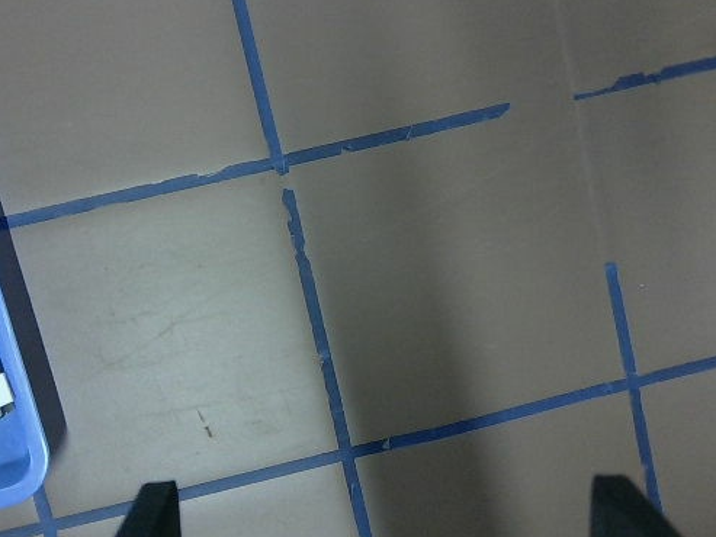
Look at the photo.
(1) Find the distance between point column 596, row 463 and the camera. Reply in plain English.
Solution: The camera's distance to point column 596, row 463 comes out to 57.0 cm.
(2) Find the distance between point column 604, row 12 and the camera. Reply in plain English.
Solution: The camera's distance to point column 604, row 12 comes out to 52.9 cm.
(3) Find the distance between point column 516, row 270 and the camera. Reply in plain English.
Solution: The camera's distance to point column 516, row 270 comes out to 54.4 cm.
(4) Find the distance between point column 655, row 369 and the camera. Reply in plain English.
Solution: The camera's distance to point column 655, row 369 comes out to 56.7 cm.
